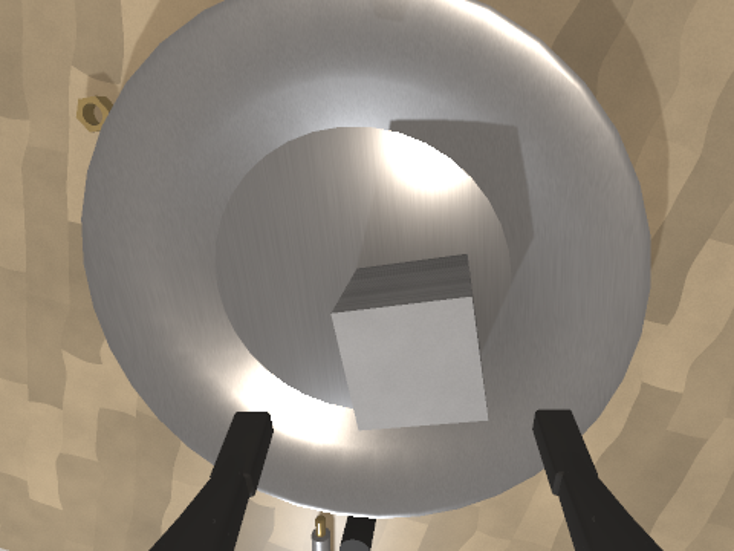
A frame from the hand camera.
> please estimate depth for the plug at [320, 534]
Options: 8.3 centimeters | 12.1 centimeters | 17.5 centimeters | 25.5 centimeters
25.5 centimeters
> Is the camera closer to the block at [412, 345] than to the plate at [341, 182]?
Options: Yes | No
Yes
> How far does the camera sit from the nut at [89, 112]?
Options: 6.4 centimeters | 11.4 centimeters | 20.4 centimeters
20.4 centimeters
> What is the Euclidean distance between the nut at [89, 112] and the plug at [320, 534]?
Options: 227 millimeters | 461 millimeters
227 millimeters
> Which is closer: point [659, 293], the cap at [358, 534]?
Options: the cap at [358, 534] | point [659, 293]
point [659, 293]
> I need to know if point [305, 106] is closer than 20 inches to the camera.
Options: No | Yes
Yes
